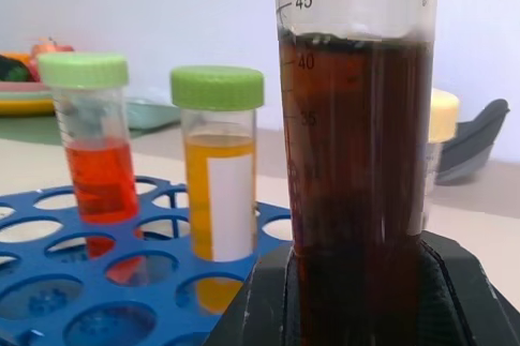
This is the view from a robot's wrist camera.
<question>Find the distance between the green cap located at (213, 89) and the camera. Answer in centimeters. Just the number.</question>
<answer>15.2</answer>
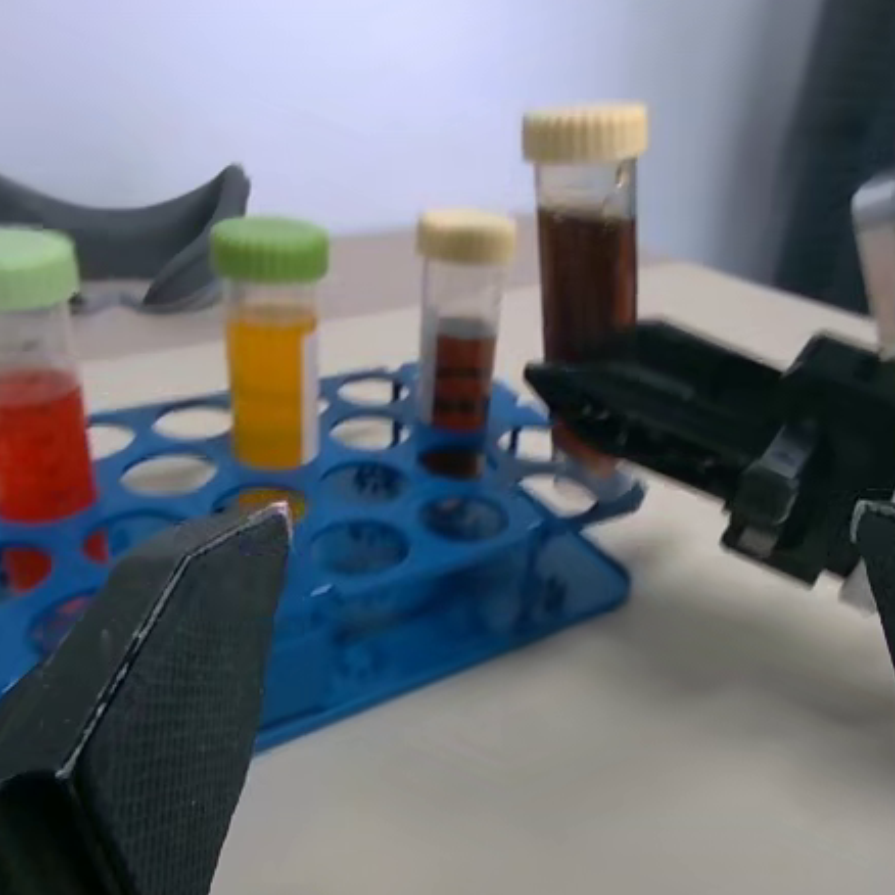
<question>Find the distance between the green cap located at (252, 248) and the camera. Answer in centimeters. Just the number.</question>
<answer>23.2</answer>
